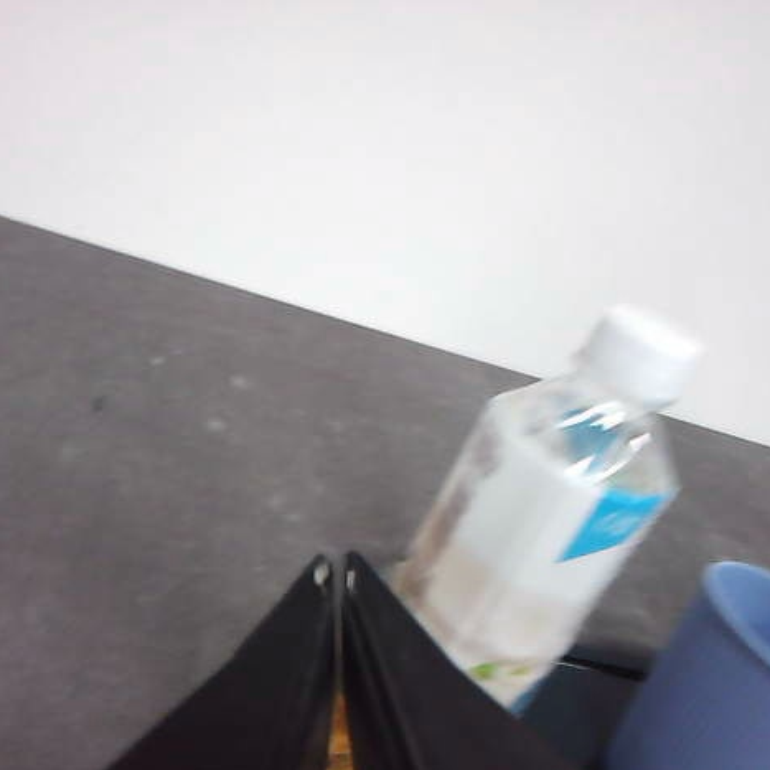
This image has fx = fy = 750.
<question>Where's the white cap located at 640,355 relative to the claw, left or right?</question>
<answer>Going by the photo, right.</answer>
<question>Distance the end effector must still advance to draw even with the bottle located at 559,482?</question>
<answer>About 9.2 centimetres, forward only.</answer>
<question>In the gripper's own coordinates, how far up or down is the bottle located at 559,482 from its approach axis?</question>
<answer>Shift 3.0 centimetres down.</answer>
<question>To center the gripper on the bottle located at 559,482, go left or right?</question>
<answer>The answer is right.</answer>
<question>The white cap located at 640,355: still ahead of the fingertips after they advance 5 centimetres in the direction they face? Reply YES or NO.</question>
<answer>YES</answer>
